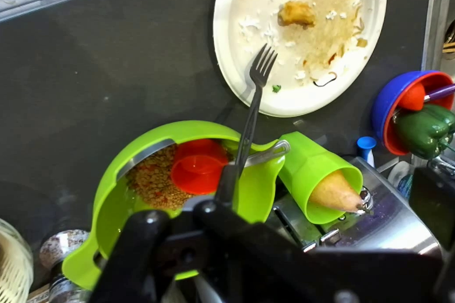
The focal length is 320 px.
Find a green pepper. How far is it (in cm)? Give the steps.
Position in the image: (425, 126)
Edge pixels: (424, 104), (429, 158)
Apparent span = √((429 − 424)² + (158 − 104)²) = 54 px
Real span ≈ 8.2 cm
Distance = focal length × real span / apparent span = 320 × 8.2 / 54 = 48.6 cm
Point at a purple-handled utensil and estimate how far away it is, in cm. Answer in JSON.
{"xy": [447, 90], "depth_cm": 48.3}
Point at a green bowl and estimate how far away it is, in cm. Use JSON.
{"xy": [117, 203], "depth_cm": 33.6}
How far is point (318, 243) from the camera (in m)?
0.400
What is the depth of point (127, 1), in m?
0.287
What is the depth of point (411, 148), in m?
0.498
